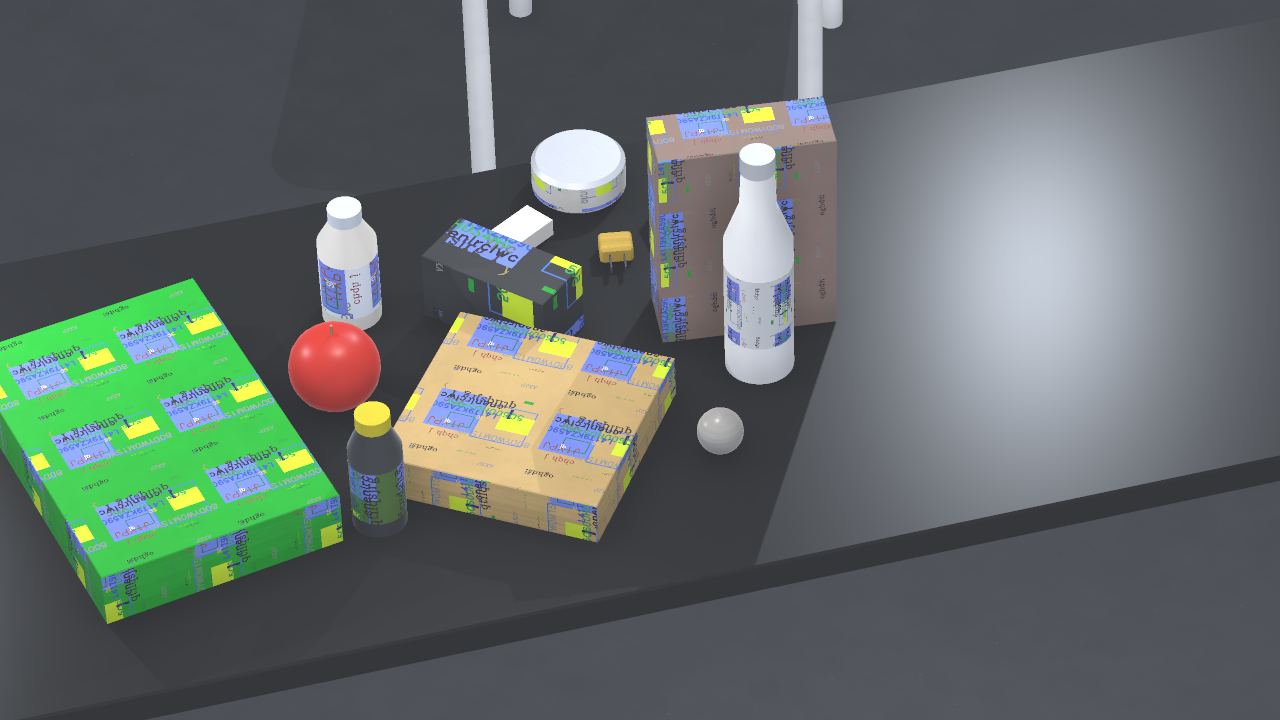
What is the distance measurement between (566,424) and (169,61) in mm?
2004

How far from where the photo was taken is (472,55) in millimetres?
5817

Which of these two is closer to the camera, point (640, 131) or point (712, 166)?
point (712, 166)

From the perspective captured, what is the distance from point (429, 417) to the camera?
4324mm

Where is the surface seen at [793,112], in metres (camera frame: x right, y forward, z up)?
(0.131, 4.363, 0.211)

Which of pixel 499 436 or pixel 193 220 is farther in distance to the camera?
pixel 193 220

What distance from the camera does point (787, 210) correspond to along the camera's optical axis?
4.375m

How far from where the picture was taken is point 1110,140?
182.95 inches

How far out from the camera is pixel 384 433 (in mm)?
4214

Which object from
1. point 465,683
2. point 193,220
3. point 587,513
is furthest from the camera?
point 193,220

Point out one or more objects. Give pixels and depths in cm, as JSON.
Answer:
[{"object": "bottle", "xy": [348, 266], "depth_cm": 442.3}]

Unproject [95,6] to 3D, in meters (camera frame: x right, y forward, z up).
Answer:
(-0.670, 6.293, 0.435)

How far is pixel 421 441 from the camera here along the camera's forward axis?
4.302m

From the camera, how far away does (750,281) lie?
4.333 metres

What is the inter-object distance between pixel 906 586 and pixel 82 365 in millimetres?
1378

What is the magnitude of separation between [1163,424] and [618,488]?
1.548ft

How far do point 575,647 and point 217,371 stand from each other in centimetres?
115.3

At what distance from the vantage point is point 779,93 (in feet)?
20.120
